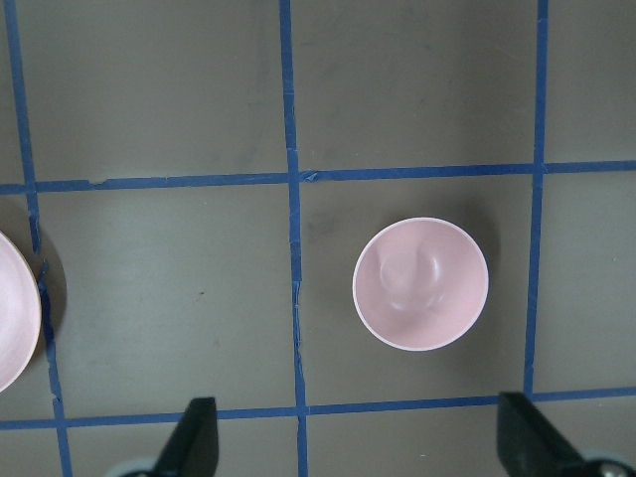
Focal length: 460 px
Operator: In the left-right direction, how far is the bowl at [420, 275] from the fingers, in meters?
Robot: 0.084 meters right.
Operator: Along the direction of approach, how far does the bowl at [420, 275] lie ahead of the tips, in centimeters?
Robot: Approximately 29.2 centimeters.
